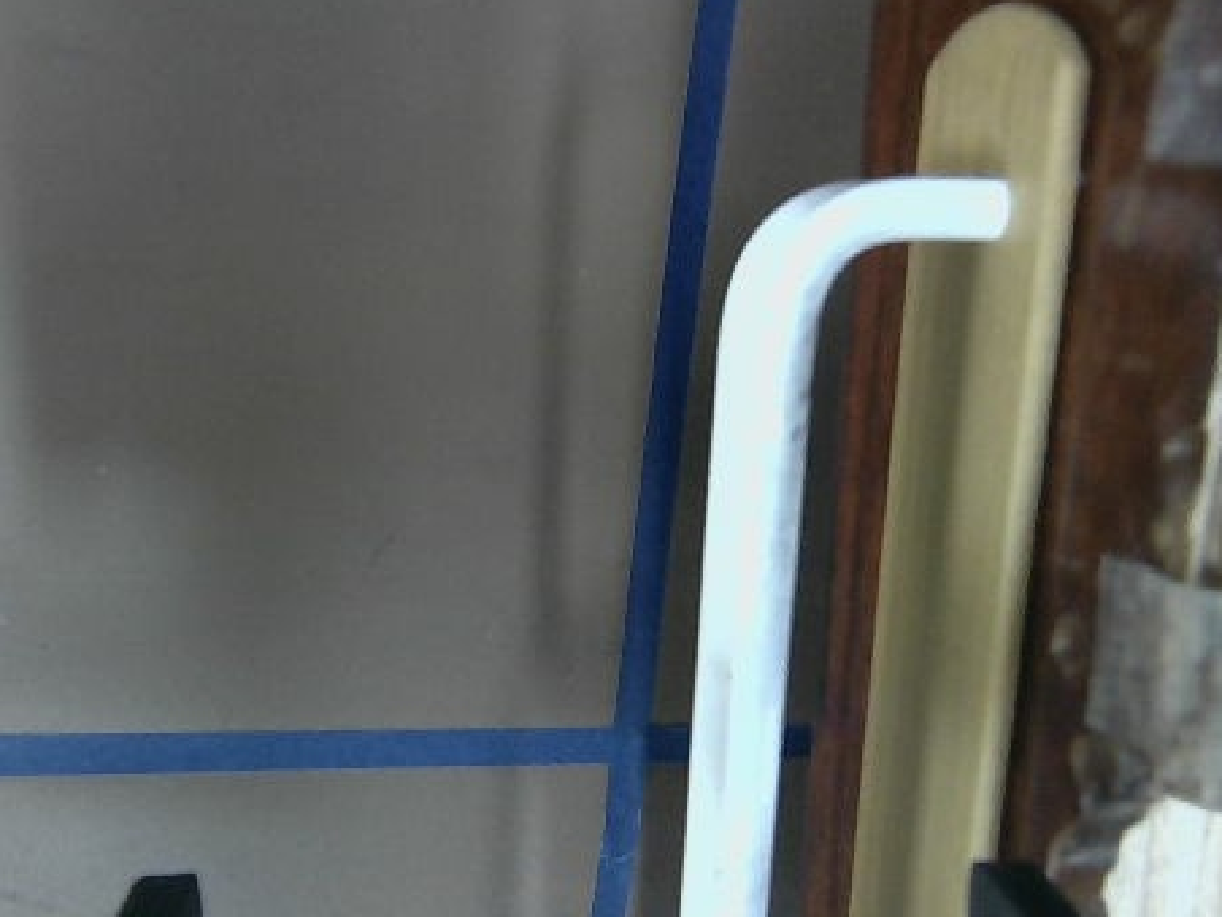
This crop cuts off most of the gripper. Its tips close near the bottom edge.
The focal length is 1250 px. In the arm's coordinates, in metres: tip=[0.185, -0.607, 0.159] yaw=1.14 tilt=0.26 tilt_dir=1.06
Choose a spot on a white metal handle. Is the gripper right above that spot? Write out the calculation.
White metal handle: pixel (785, 271)
Going straight down, the gripper lands at: (371, 598)
Error right in the picture ≈ 0.029 m
Error up in the picture ≈ 0.078 m
Picture right, in the arm's axes = (cos(yaw), sin(yaw)) = (cos(1.14), sin(1.14)) = (0.418, 0.909)
Picture up, in the arm's axes = (-sin(yaw), cos(yaw)) = (-0.909, 0.418)
Move = error right × picture right + error up × picture up = 0.029 × (0.418, 0.909) + 0.078 × (-0.909, 0.418) = (-0.059, 0.059) m
Target = tip + move = (0.185, -0.607) + (-0.059, 0.059) = (0.126, -0.548) m
Length of the move = √((-0.059)² + 0.059²) = 0.083 m
Lined up (within 0.02 m)? 0.083 ≥ 0.02, so no
